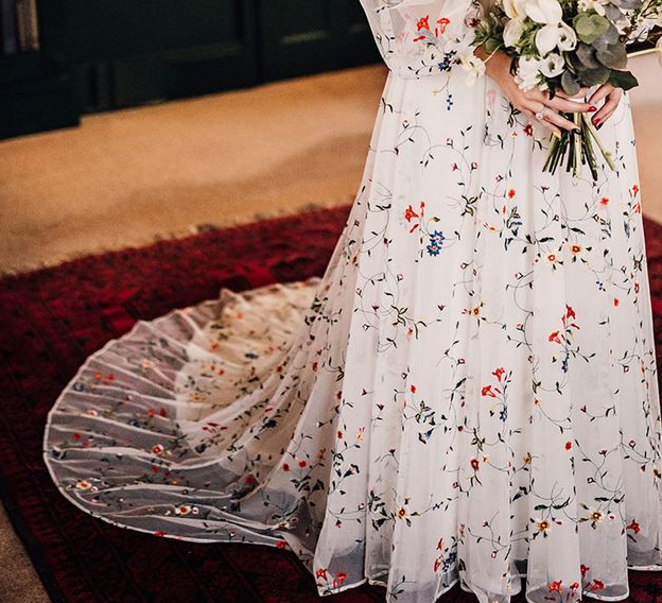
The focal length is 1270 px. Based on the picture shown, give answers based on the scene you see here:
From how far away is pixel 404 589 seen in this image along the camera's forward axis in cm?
235

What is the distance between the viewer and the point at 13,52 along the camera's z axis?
491 cm

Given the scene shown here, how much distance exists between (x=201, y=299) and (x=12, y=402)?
2.36 feet

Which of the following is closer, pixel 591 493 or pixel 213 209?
pixel 591 493

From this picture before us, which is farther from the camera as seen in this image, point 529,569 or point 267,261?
point 267,261

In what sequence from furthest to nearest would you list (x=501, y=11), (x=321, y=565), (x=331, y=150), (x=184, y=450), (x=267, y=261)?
(x=331, y=150), (x=267, y=261), (x=184, y=450), (x=321, y=565), (x=501, y=11)

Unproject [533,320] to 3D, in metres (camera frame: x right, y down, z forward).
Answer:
(0.36, 0.03, 2.24)

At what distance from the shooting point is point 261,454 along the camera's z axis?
2.75 m

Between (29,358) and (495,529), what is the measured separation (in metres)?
1.56

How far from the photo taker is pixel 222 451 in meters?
2.82

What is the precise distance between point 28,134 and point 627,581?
3398mm

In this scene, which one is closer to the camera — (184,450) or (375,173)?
(375,173)

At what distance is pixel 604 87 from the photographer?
2141mm

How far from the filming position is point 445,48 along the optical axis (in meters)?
2.12

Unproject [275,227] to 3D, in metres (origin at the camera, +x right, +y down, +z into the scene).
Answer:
(-0.18, -0.24, 4.19)

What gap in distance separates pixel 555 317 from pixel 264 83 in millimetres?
3593

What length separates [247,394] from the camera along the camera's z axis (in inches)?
118

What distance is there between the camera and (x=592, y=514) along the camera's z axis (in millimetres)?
2369

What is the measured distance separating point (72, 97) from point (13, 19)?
1.28 feet

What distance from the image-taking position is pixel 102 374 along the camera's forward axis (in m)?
3.24

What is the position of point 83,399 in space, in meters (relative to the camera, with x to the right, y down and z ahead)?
(-0.61, 0.24, 3.13)

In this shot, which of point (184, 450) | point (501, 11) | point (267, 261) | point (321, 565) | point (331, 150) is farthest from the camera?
point (331, 150)

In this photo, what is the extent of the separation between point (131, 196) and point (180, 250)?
541mm
